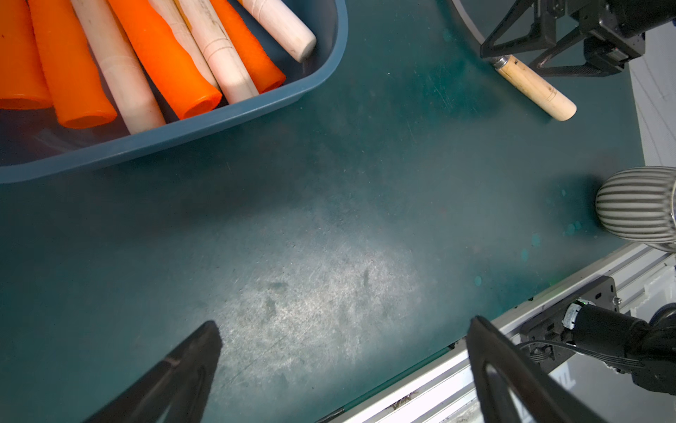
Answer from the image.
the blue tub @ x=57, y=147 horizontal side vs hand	left
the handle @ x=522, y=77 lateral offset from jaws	right by 23.2 cm
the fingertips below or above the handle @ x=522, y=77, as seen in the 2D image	below
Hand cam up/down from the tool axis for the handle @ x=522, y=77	up
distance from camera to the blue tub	17.2 cm
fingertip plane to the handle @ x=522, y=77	26.7 cm
